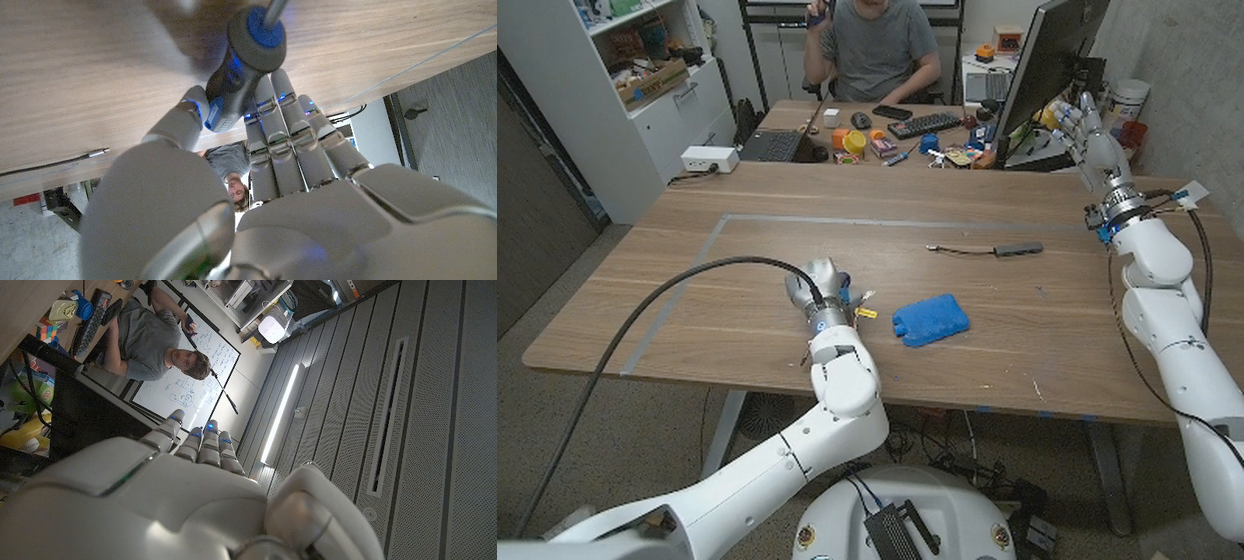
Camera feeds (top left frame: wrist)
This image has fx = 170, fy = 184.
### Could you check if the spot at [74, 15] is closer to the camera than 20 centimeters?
Yes.

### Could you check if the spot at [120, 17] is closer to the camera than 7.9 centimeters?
No.

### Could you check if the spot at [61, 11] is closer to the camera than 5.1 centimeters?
No.

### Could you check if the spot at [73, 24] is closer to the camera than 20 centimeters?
Yes.

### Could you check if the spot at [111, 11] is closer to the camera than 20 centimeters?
Yes.

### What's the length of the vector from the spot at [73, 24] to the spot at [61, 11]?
0.7 centimeters.

